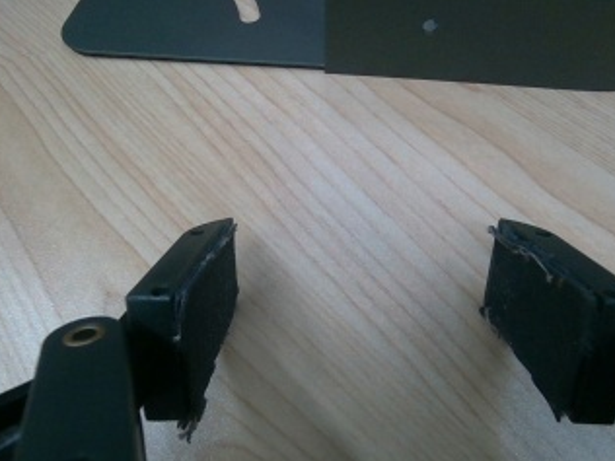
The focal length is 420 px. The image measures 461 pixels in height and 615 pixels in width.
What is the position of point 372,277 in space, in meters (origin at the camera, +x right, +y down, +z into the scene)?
(0.017, 0.012, 0.110)

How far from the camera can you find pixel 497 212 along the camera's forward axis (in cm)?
11.8

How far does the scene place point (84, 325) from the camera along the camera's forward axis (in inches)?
2.57

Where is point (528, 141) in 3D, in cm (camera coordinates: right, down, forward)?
(6.9, -2.8, 13.0)

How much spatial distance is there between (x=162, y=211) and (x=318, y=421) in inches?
2.80

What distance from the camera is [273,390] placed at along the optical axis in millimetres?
97

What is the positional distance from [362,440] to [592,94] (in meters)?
0.133

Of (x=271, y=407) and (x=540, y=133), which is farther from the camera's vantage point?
(x=540, y=133)

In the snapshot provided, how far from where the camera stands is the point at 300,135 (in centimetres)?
13.4

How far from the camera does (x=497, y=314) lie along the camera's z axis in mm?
95

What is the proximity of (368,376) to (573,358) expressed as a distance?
47 millimetres

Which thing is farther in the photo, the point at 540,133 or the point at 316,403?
the point at 540,133

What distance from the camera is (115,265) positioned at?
115 mm

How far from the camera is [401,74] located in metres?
0.143

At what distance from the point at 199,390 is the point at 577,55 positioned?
0.469ft

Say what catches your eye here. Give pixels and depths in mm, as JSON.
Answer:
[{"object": "counter", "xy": [347, 174], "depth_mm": 126}]

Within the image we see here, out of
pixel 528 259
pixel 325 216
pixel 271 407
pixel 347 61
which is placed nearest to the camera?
pixel 528 259

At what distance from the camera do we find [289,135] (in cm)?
13.4
